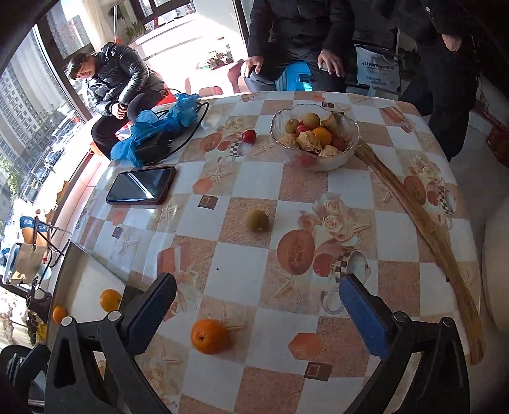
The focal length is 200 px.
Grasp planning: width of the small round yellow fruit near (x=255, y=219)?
around 2.7 centimetres
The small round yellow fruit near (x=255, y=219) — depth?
around 21.3 centimetres
